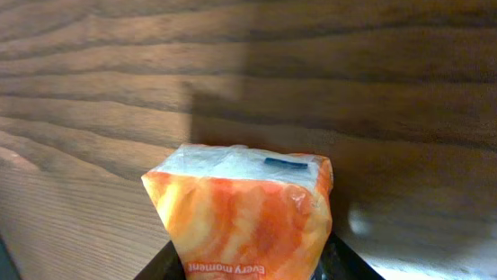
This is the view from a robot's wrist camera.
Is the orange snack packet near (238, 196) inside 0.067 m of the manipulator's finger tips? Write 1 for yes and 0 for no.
1
